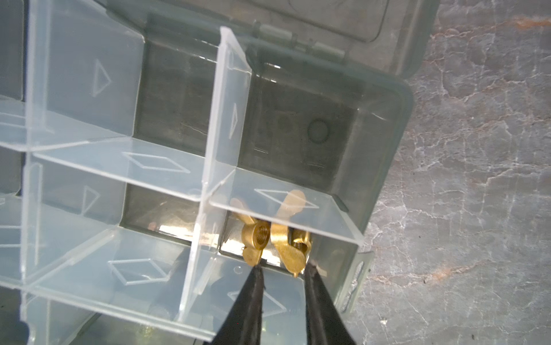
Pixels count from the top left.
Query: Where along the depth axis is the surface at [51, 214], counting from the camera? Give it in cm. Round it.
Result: 9 cm
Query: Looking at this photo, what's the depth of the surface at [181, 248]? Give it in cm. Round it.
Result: 14 cm
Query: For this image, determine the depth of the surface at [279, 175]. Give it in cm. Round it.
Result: 14 cm
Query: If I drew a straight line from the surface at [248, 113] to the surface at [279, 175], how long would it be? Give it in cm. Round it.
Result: 4 cm
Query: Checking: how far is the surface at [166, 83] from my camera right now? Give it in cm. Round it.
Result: 13 cm
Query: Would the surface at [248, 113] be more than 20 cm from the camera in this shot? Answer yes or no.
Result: No
